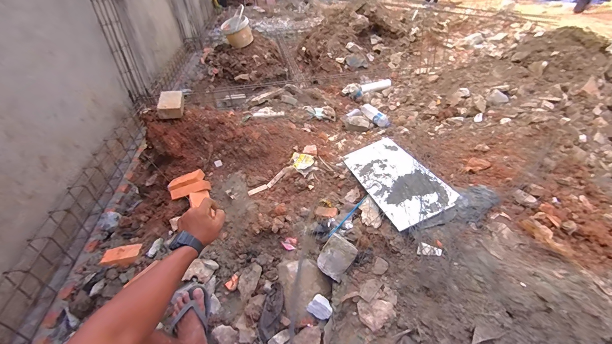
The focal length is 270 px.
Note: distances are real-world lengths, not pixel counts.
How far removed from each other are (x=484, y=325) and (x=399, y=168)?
59.3cm

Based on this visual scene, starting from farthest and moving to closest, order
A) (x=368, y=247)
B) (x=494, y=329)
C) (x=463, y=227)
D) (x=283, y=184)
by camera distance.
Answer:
(x=283, y=184), (x=368, y=247), (x=463, y=227), (x=494, y=329)

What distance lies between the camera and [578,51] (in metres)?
1.535

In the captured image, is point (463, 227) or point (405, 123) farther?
point (405, 123)

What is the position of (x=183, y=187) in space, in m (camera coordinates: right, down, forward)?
(-0.568, 0.072, 1.233)

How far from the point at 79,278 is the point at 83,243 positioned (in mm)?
270

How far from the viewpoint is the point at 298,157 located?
1.289 metres

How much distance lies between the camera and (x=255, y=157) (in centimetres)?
131.1

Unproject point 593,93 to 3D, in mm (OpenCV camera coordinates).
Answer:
(1570, -428, 1442)

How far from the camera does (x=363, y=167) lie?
118.6 cm

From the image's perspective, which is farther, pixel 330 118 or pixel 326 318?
pixel 330 118

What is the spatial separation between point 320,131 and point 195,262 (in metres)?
0.974

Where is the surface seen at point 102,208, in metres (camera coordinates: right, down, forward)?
(-1.287, 0.230, 1.693)

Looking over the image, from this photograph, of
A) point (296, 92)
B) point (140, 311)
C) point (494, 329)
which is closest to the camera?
point (140, 311)

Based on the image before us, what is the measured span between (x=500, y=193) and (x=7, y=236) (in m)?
2.075

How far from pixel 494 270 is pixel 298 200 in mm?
705

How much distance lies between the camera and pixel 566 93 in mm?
1404

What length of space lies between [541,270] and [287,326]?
2.413 ft

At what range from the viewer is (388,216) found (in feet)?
3.086

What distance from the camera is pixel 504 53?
1.631 metres

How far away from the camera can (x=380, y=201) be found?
3.293ft

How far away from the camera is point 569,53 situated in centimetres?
154.0

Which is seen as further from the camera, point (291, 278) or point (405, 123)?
point (405, 123)
